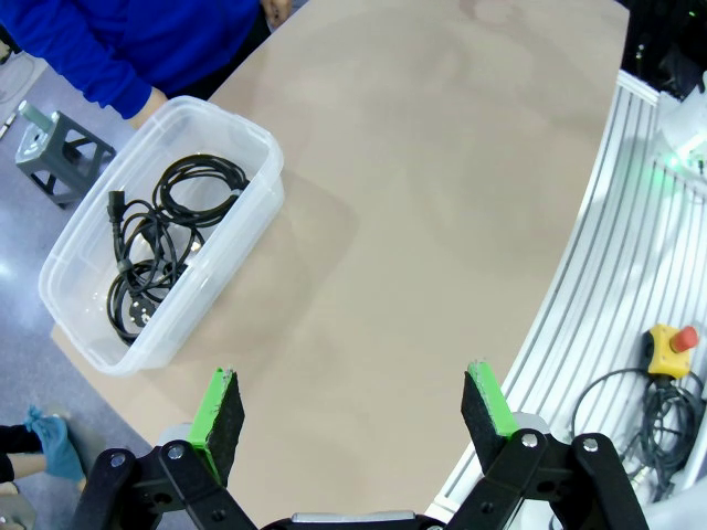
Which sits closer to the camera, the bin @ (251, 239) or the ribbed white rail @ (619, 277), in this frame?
the bin

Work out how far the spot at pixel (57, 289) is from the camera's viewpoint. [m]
about 0.428 m

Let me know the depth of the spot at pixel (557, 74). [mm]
about 561 mm

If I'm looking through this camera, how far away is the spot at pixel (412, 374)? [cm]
about 45.1 cm

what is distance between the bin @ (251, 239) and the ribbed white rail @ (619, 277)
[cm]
about 60.9 cm

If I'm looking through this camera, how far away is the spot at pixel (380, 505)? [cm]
about 40.9 cm

